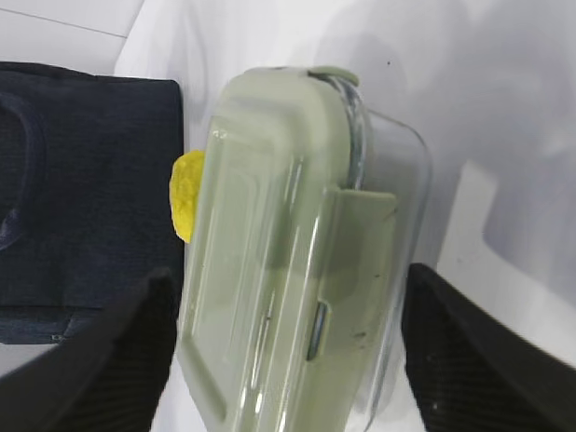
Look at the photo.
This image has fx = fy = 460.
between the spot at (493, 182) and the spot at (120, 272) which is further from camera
The spot at (120, 272).
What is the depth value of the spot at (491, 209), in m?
About 0.140m.
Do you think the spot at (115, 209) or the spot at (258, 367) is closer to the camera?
The spot at (258, 367).
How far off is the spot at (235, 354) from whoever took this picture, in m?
About 0.156m.
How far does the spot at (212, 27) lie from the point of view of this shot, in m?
About 0.387m.
